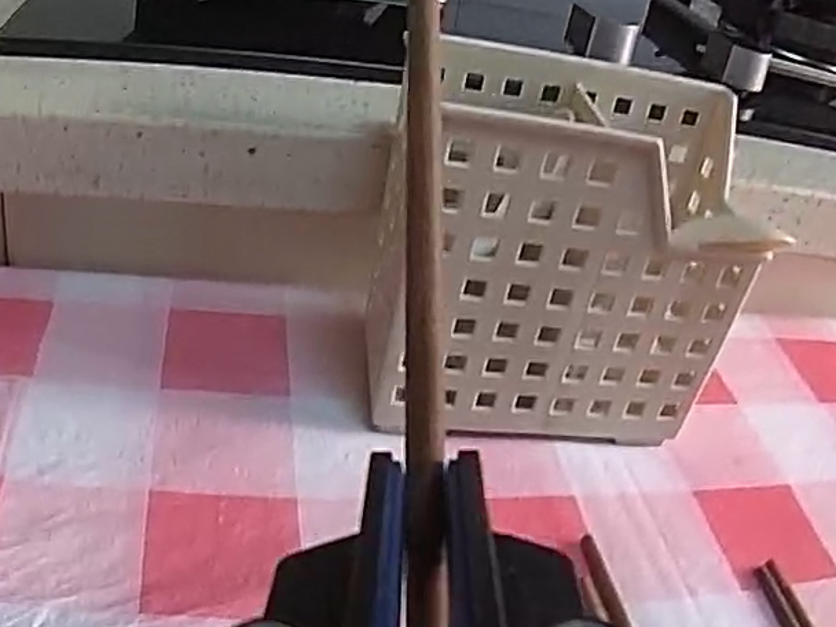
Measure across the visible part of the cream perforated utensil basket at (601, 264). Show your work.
True span ~ 16.5 cm
Edge pixels: (611, 64), (613, 441)
Apparent span = sqrt((613 - 611)**2 + (441 - 64)**2) = 377 px
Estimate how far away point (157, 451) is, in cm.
31.5
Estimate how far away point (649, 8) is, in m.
0.73
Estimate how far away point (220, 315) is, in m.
0.40
